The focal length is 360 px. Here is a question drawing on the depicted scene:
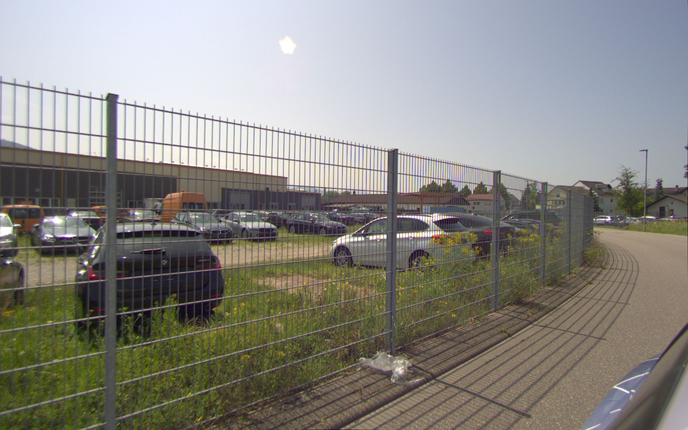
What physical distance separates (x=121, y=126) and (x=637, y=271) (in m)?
12.1

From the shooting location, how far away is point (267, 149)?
2.78 meters

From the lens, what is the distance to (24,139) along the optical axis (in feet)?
5.92

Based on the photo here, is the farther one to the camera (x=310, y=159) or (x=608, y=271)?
(x=608, y=271)

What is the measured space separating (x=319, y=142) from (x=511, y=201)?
407 centimetres

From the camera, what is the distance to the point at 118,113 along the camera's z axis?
2055mm

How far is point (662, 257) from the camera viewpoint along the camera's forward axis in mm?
12496

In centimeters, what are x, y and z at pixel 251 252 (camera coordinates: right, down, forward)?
(-360, 164, 1453)

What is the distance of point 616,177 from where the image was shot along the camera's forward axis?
7425cm

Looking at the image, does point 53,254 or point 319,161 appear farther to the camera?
point 319,161

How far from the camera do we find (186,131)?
90.2 inches

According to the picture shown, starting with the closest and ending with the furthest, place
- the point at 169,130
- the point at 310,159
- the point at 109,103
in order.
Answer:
the point at 109,103
the point at 169,130
the point at 310,159

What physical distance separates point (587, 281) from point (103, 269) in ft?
30.1

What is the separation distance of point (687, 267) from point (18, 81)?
1445 centimetres

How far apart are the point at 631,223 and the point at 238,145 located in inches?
1896

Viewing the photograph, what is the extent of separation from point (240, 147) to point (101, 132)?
2.70 ft

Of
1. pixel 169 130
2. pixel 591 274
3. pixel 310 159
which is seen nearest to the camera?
pixel 169 130

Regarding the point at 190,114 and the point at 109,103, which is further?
the point at 190,114

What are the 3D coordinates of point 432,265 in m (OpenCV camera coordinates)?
(1.93, 1.10, 7.41)

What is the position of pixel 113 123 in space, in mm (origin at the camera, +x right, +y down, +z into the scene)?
(-1284, -476, 2023)

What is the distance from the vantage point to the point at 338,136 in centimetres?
311

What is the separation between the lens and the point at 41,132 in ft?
6.02

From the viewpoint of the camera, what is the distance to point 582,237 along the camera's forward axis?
10.3 meters
